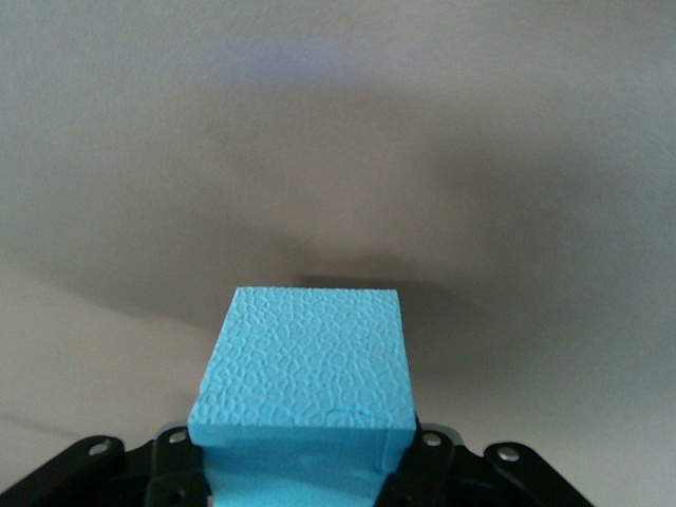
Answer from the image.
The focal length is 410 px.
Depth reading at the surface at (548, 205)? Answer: 15.0 centimeters, roughly.
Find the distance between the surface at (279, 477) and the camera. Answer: The surface at (279, 477) sits about 10.9 centimeters away.
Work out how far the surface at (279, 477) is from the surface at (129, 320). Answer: Best guess: 12.9 centimeters.
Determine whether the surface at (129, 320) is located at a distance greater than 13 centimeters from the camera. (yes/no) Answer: yes
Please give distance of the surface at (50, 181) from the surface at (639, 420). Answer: Looks like 29.3 centimeters.
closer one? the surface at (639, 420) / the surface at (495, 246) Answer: The surface at (495, 246).
